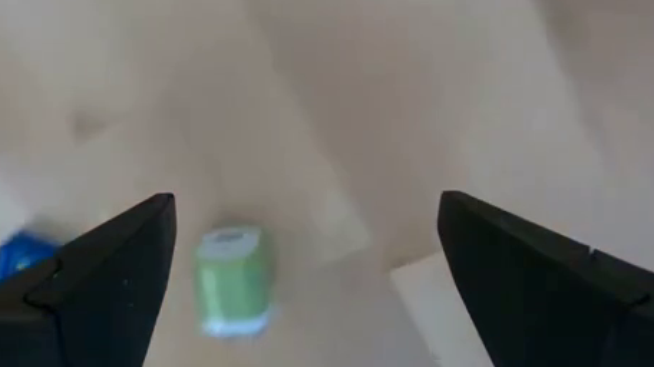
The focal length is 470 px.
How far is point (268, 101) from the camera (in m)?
0.19
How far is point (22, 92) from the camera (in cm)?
20.3
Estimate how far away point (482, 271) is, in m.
0.09
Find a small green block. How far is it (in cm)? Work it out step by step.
Pixel: (233, 280)
Endpoints: (233, 222), (233, 336)
Span in the image = 336 - 222 = 114 px
Real span ≈ 4.7 cm
Distance from the camera = focal length · real span / span in the image = 470 · 4.7 / 114 = 19.4 cm
